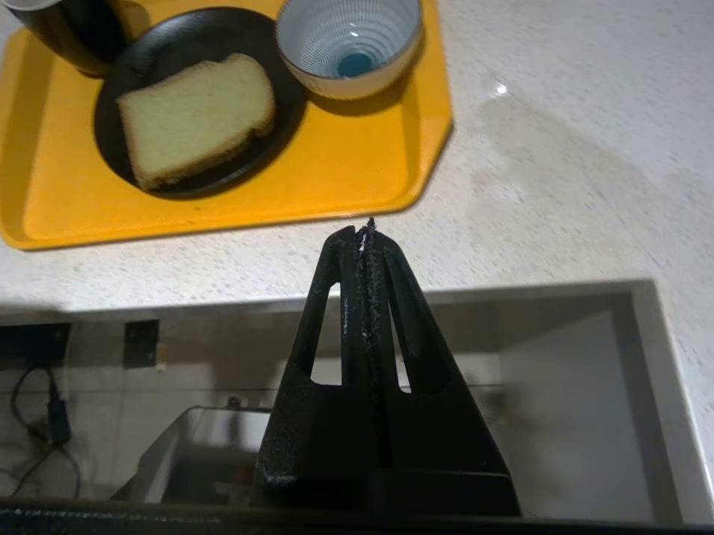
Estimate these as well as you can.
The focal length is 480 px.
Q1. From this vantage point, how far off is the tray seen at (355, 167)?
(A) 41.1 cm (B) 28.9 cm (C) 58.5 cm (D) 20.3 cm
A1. A

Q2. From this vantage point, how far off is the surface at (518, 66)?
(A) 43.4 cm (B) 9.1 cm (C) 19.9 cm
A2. A

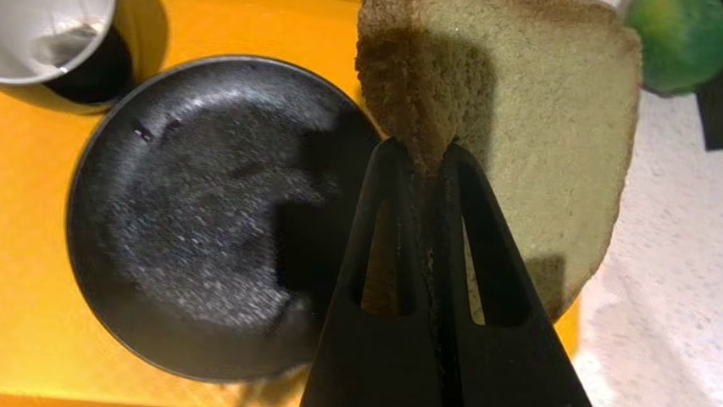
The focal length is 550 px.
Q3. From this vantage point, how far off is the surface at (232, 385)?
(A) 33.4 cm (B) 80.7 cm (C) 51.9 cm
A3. A

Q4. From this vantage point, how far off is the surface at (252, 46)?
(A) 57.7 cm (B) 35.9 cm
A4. B

